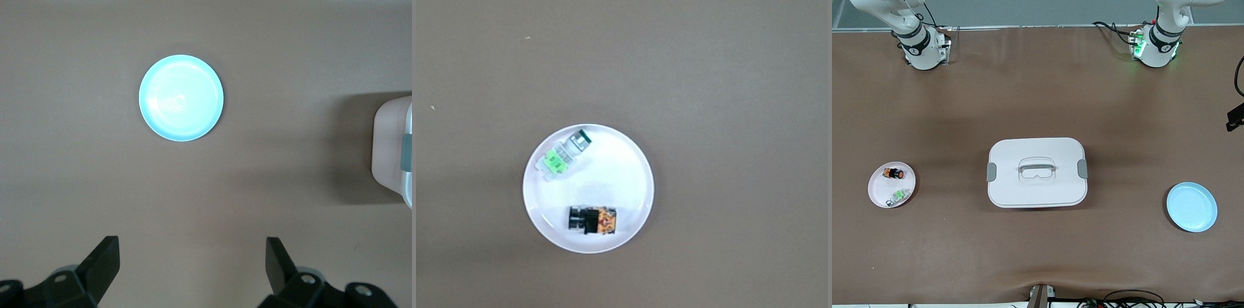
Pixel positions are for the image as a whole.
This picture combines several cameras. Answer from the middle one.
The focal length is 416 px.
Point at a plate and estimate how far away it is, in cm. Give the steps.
Pixel: (629, 171)
Edges: (522, 189), (653, 189)
Size in the image = 653 - 522 = 131 px
Real size: about 18.9 cm
Distance = focal length * real size / size in the image = 416 * 18.9 / 131 = 60.0 cm
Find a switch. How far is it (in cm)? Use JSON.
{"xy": [595, 219], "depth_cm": 58.9}
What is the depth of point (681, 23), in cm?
56.0
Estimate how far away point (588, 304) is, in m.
0.64
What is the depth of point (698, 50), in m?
0.56
